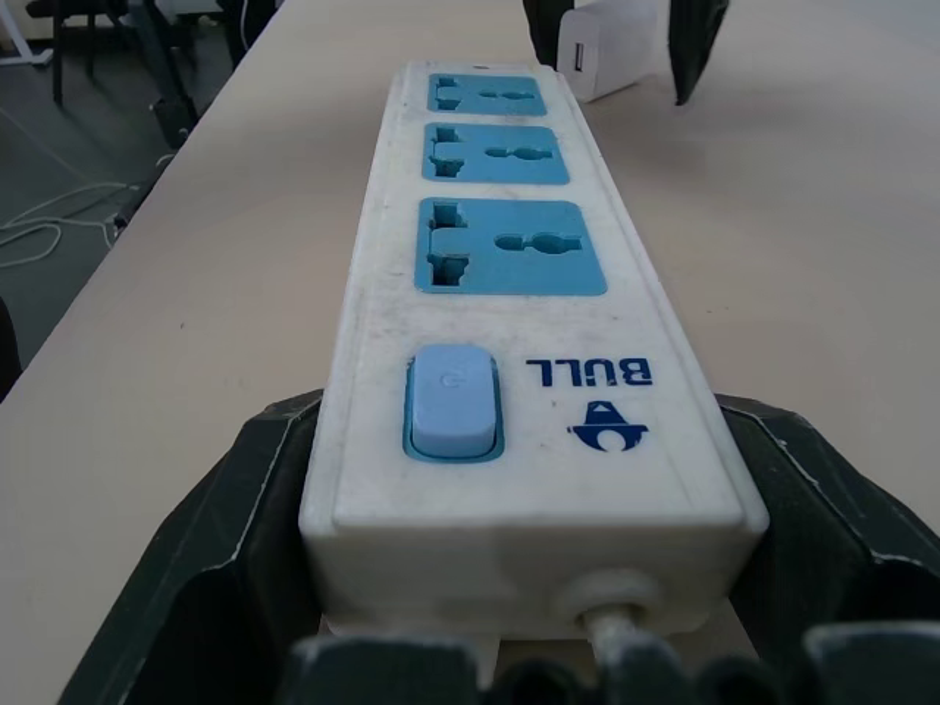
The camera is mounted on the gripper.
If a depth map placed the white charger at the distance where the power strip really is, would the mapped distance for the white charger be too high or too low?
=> too low
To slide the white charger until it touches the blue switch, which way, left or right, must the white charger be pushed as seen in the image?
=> left
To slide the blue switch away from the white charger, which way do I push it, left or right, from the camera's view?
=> left
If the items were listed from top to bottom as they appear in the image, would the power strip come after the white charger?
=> yes
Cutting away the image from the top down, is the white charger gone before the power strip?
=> yes
